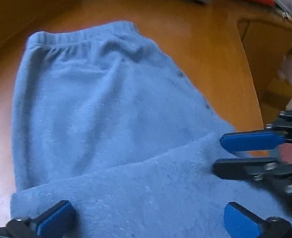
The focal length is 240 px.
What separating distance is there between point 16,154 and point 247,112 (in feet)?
0.881

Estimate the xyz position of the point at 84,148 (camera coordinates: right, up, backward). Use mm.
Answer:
(-52, -24, -195)

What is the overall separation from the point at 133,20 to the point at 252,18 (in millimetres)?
440

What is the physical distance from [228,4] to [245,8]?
2.90 inches

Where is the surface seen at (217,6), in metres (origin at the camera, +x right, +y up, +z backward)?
(0.203, 0.330, -0.625)

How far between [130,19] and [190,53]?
150 mm

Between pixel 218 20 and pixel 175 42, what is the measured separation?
21.2 centimetres

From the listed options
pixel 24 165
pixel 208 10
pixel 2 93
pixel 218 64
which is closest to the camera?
pixel 24 165

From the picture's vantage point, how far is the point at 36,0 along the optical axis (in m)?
0.348

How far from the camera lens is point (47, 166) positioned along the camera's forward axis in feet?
0.594

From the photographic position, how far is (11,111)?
0.777ft

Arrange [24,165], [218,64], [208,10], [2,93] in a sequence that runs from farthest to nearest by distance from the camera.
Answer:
[208,10], [218,64], [2,93], [24,165]

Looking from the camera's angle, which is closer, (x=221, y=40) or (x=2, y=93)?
(x=2, y=93)

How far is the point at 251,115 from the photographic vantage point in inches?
11.37

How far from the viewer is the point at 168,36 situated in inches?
16.25

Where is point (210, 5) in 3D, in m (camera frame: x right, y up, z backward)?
(0.184, 0.331, -0.621)

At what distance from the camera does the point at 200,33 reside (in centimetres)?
44.9

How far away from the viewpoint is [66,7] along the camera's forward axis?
1.501ft

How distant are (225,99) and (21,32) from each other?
340 mm

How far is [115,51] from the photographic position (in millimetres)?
287

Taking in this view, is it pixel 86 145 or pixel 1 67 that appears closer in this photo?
pixel 86 145

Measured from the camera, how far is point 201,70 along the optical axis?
0.345 metres
